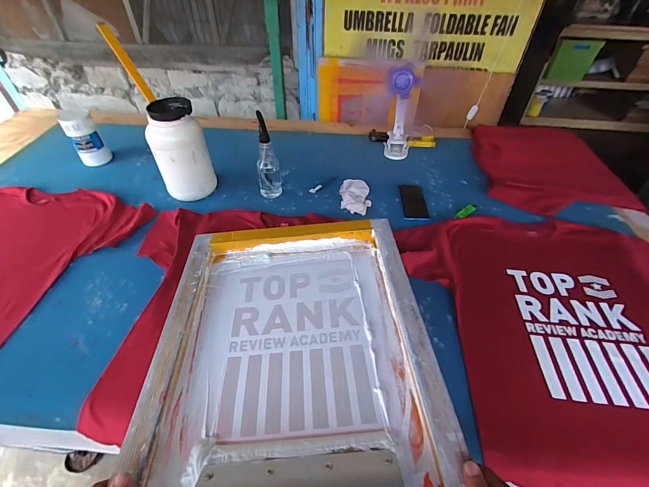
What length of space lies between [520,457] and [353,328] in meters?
0.375

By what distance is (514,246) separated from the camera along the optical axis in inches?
34.59

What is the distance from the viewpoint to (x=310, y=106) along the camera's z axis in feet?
5.042

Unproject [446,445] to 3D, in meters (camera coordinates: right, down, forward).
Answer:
(0.158, 0.263, 0.420)

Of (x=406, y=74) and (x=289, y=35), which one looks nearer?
(x=406, y=74)

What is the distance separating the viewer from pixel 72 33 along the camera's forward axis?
151.6cm

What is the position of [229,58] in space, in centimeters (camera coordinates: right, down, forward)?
(-43.2, -84.1, 147.3)

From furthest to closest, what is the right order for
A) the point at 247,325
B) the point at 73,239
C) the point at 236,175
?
1. the point at 236,175
2. the point at 73,239
3. the point at 247,325

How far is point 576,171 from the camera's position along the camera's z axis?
1086mm

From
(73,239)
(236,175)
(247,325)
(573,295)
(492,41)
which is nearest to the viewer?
(247,325)

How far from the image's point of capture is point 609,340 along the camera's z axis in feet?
2.273

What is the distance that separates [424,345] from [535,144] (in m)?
1.035

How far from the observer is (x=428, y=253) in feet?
2.791

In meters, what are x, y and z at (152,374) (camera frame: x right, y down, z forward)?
(-0.276, 0.211, 0.519)

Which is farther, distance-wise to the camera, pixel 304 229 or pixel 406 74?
pixel 406 74

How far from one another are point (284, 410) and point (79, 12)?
1.938 metres

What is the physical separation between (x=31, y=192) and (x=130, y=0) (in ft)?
3.088

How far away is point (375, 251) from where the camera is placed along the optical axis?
29.00 inches

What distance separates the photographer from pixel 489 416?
63.2 cm

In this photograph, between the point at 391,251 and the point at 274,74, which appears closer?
the point at 391,251

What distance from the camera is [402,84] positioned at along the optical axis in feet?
3.316

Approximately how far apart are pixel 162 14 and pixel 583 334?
188.9cm

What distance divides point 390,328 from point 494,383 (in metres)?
0.266
